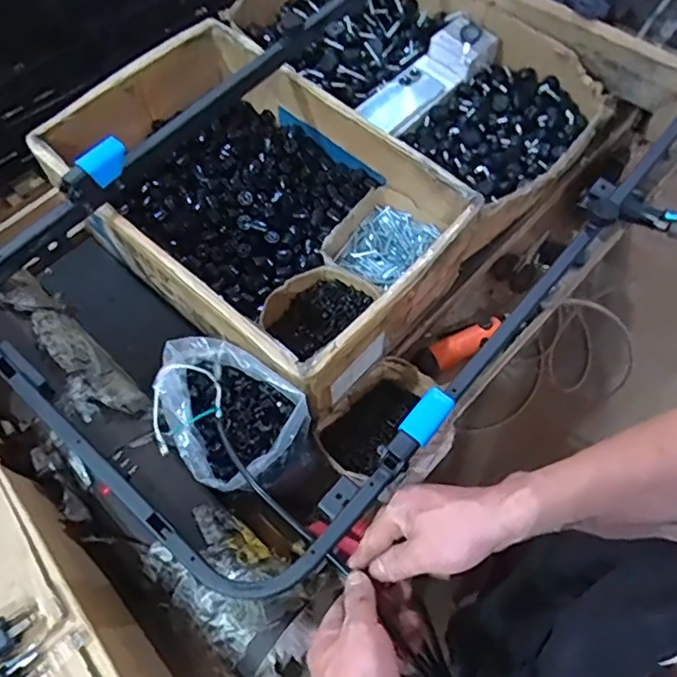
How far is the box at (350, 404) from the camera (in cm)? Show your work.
Edge pixels: (337, 473), (432, 379)
Physical size ≈ 17.5 cm
Size in the image = √((432 − 337)² + (473 − 379)²) = 134 px
Focal length ≈ 600 px
Depth = focal length × physical size ÷ size in the image = 600 × 17.5 ÷ 134 = 78.4 cm
